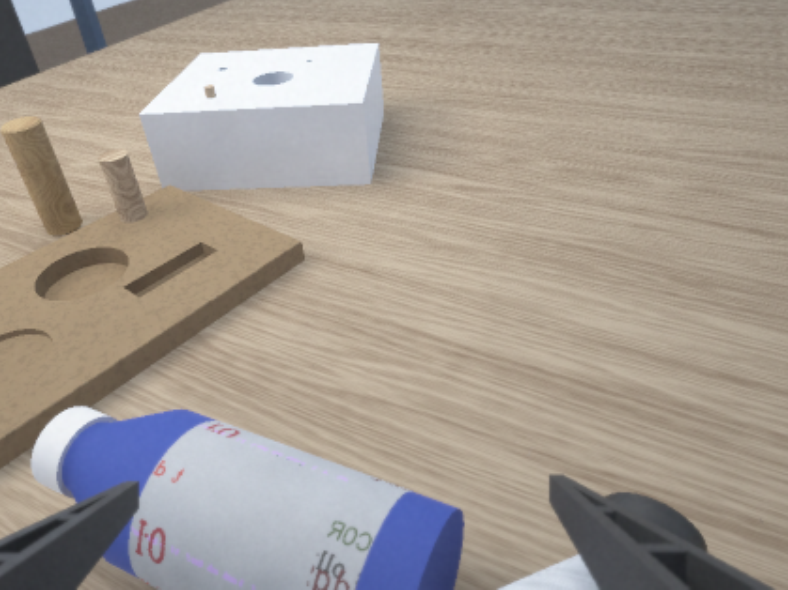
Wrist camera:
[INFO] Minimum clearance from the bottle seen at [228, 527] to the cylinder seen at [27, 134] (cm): 21.1
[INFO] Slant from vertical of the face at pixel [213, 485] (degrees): 79
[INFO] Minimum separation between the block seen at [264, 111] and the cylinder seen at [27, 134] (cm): 5.9
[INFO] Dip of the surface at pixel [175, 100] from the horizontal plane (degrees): 0
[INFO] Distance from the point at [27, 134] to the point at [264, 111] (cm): 14.4
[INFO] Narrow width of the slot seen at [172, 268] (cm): 1.6
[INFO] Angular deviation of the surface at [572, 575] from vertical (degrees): 47
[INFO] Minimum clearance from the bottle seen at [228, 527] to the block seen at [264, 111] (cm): 23.3
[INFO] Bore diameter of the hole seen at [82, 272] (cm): 5.2
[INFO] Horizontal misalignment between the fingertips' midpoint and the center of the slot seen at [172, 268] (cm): 21.7
